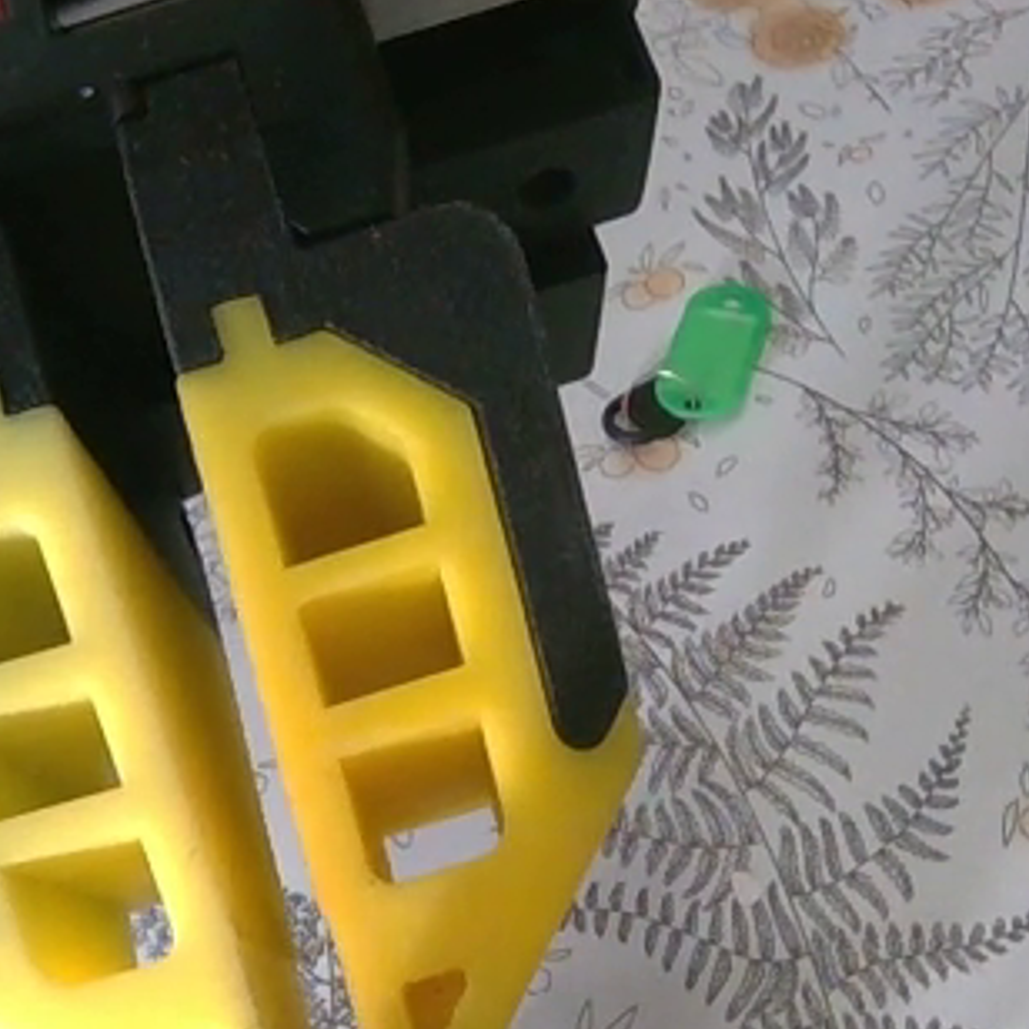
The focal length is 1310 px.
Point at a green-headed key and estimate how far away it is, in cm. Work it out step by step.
Pixel: (716, 359)
Edges: (666, 350), (741, 405)
Size in pixels = √((741 − 666)² + (405 − 350)²) = 93 px
Physical size ≈ 2.4 cm
Distance from the camera = focal length × physical size ÷ size in pixels = 1310 × 2.4 ÷ 93 = 33.8 cm
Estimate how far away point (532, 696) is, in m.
0.096
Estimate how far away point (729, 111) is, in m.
0.385
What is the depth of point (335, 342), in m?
0.095
